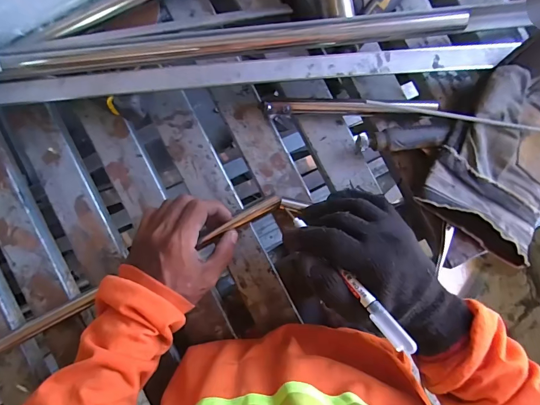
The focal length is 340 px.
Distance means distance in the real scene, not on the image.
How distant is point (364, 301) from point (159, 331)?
18.7cm

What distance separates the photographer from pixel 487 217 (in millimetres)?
377

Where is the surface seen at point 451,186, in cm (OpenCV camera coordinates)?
(19.3, -1.7, 37.8)

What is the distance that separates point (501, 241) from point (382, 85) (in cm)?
21.3

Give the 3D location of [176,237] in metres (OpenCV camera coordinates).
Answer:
(-0.091, 0.034, 0.324)

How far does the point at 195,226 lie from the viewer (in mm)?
334

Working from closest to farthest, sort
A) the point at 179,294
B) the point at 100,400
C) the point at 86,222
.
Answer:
the point at 100,400 < the point at 179,294 < the point at 86,222

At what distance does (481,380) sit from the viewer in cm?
28.7

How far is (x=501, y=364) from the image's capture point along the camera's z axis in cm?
28.9

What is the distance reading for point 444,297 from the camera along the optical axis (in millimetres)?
317

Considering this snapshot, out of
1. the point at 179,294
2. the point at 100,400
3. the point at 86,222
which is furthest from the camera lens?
the point at 86,222

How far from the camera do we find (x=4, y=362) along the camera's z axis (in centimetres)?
37.7

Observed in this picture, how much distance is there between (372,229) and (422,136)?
13.9 cm

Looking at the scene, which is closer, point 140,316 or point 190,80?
point 140,316

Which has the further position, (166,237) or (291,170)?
(291,170)

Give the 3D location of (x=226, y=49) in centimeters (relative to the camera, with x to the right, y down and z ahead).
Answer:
(-5.1, -17.9, 40.0)

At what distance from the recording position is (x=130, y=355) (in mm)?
298

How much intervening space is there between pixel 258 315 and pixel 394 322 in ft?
0.537

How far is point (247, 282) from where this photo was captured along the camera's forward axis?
0.394 meters

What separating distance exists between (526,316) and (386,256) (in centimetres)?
137.5

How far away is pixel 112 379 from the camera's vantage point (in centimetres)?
28.5

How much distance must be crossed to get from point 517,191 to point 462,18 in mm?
192

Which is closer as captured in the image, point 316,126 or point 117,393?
point 117,393
